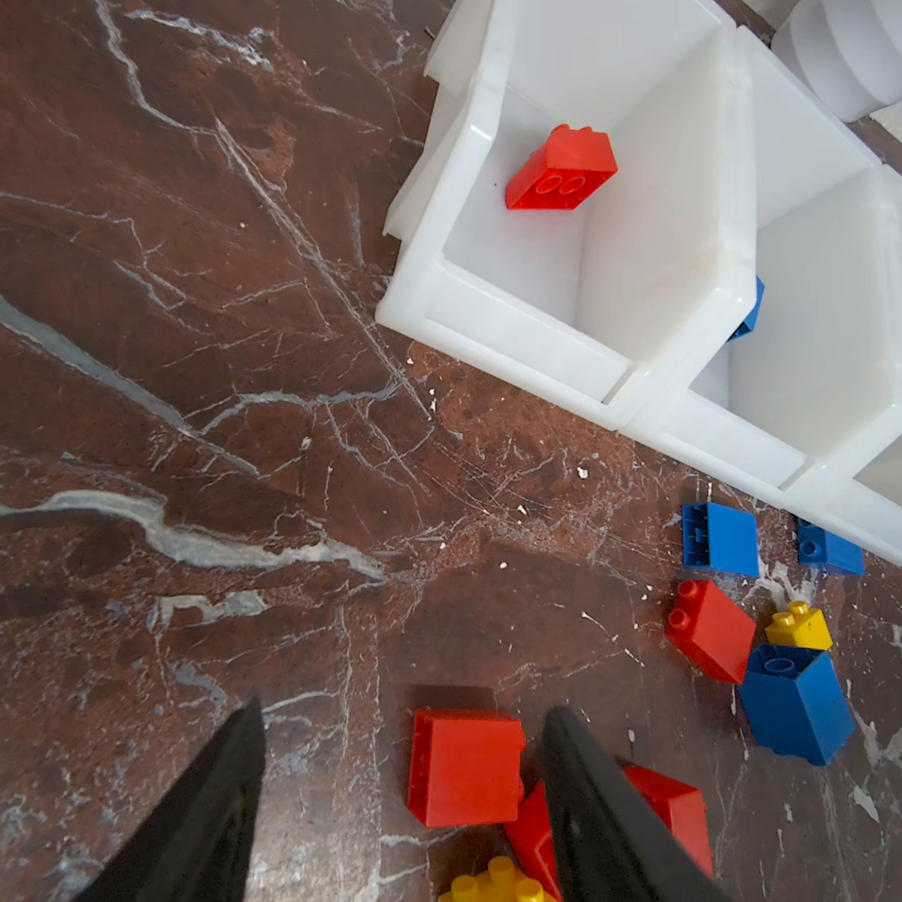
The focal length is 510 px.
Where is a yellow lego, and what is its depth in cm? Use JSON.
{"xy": [797, 628], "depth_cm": 27.6}
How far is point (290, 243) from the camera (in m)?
0.21
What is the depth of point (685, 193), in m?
0.22
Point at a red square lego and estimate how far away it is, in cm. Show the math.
Pixel: (467, 787)
Endpoints: (410, 767), (519, 772)
Size in the image = √((519 − 410)² + (772 − 767)²) = 109 px
Actual size ≈ 4.1 cm
Depth = focal length × actual size ÷ size in the image = 510 × 4.1 ÷ 109 = 19.2 cm
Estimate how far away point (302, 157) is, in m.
0.22
